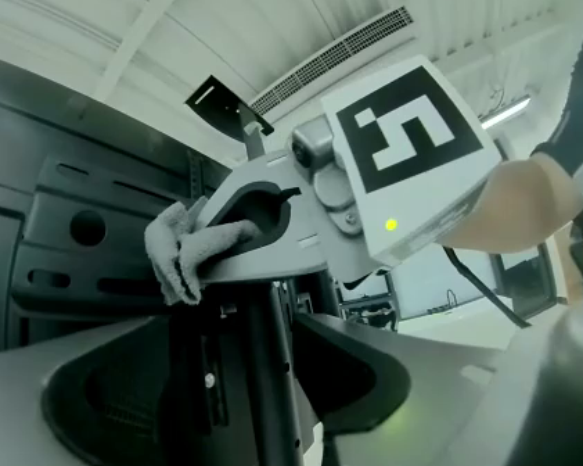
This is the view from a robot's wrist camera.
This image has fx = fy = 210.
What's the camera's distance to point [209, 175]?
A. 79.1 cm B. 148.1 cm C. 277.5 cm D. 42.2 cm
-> D
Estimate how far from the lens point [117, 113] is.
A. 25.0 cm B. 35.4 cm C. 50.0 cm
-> A
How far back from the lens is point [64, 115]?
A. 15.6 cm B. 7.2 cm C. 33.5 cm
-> A
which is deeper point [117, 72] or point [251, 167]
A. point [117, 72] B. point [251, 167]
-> A
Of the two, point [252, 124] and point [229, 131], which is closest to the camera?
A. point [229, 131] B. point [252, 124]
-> B
